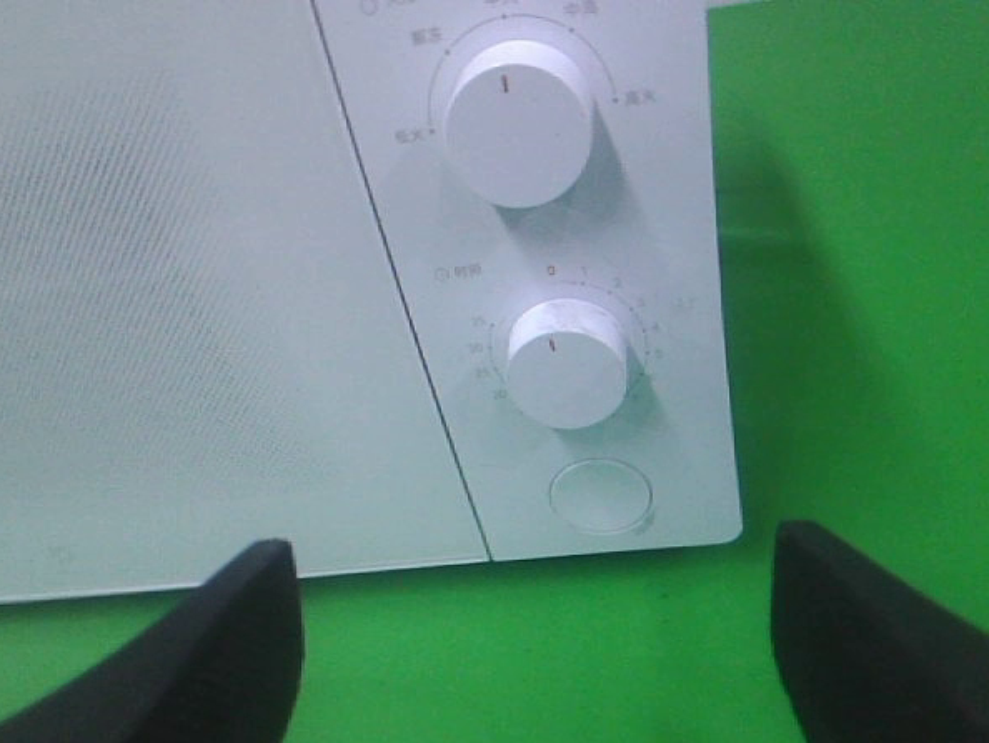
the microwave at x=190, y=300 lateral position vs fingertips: left: 9.6cm
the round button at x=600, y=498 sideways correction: right: 3.0cm
